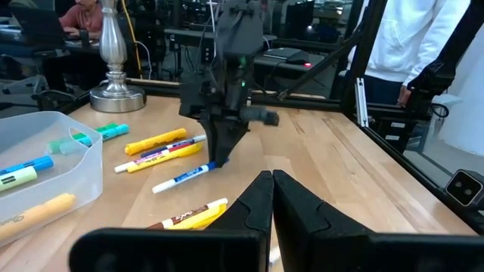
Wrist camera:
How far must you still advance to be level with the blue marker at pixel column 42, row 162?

0.219 m

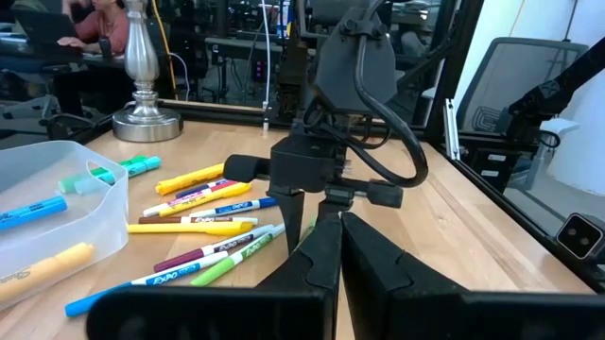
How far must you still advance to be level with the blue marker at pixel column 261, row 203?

0.286 m

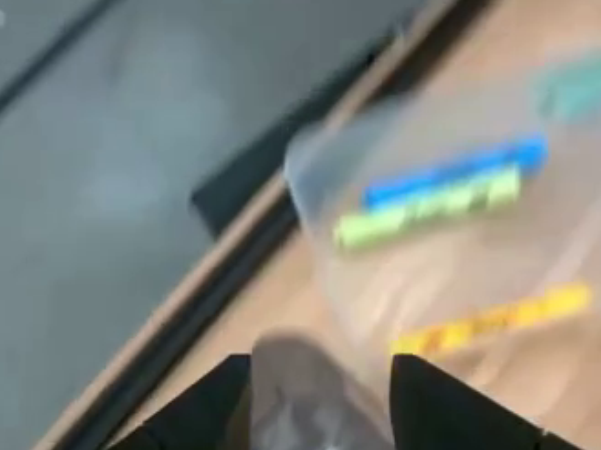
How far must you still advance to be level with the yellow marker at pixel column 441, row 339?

0.215 m

